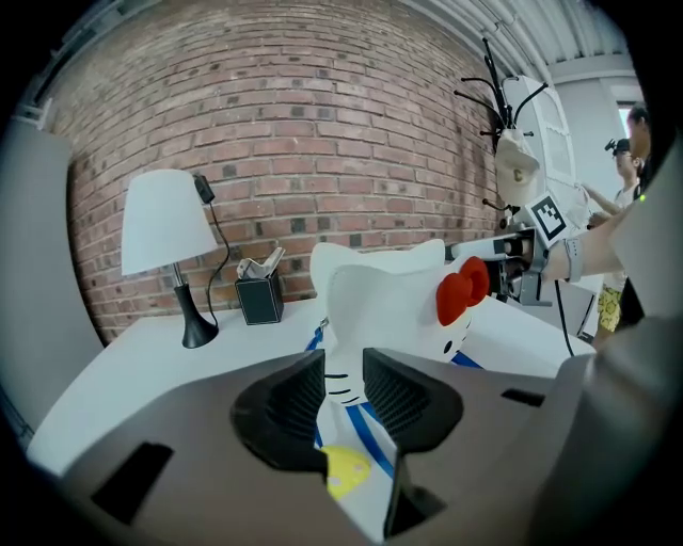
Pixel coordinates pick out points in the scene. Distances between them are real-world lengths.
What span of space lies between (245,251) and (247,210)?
0.385 feet

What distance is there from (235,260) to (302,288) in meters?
0.225

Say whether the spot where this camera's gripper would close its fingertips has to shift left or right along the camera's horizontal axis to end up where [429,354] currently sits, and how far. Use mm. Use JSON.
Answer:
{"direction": "right", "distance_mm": 88}

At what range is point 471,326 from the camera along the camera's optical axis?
314mm

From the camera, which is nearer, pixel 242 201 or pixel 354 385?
pixel 354 385

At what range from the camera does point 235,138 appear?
0.327 metres

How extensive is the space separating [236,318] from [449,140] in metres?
1.078

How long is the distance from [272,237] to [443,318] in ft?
1.494

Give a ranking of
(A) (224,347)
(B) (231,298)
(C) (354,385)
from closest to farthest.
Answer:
1. (C) (354,385)
2. (A) (224,347)
3. (B) (231,298)

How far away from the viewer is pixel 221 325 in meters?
0.362

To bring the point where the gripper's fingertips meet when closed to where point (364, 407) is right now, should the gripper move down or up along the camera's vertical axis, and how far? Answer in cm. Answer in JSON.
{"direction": "down", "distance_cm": 13.2}

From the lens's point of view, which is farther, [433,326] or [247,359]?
[247,359]

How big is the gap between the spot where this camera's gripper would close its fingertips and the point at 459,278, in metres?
0.120

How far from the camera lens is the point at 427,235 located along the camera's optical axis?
2.018 ft

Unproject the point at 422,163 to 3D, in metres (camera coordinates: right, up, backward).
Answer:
(0.306, 0.422, -0.520)

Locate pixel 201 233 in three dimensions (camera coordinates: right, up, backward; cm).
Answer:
(-28.5, 7.9, -25.8)

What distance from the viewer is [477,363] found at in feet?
0.710

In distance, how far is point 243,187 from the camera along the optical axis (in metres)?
0.380

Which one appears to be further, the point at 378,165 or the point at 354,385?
the point at 378,165

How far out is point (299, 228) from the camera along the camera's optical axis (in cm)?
46.2

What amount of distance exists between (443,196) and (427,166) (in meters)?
0.148

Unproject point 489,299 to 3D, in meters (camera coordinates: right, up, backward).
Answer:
(0.473, -0.088, -0.413)

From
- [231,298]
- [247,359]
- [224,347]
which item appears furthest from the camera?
[231,298]

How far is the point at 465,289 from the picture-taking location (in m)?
0.137

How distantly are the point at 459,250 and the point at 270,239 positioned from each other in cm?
45.5

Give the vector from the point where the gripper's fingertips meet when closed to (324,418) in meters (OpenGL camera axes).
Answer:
(-0.032, -0.143, -0.061)

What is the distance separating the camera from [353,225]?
20.08 inches
